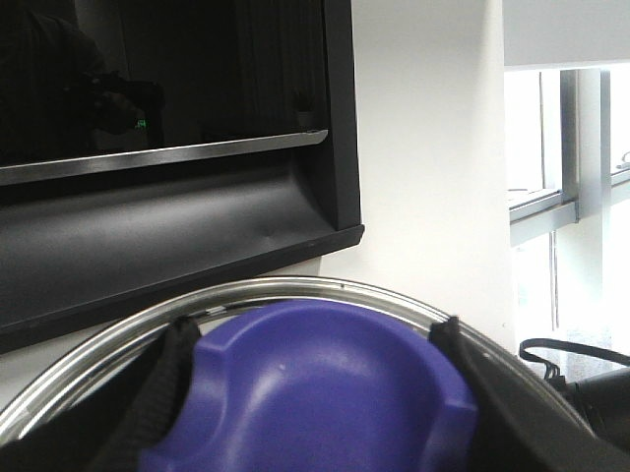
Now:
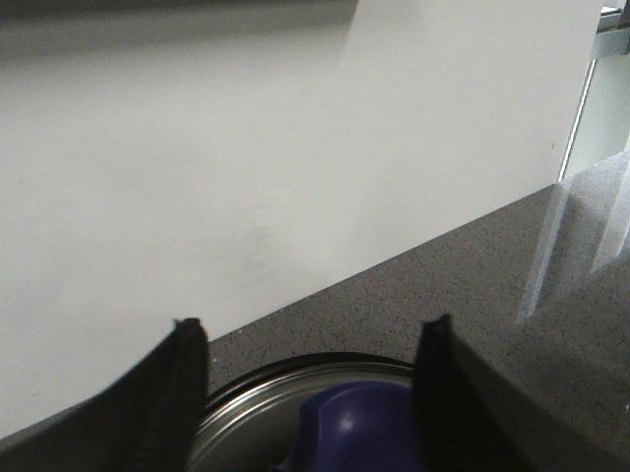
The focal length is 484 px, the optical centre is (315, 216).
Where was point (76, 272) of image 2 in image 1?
out of view
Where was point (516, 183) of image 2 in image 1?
hidden
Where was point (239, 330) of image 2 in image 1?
out of view
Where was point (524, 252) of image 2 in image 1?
hidden
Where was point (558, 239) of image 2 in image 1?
hidden
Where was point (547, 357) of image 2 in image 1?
out of view
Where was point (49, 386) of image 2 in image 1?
out of view
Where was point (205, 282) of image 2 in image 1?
out of view
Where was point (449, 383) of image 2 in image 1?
on the gripper
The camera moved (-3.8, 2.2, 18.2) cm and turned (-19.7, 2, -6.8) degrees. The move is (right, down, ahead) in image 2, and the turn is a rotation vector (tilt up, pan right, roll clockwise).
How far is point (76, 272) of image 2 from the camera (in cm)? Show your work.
In image 1: out of view, so can't triangulate
Depth ≈ 34.1 cm
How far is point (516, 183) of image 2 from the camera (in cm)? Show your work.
In image 1: hidden, so can't triangulate
Depth ≈ 68.0 cm
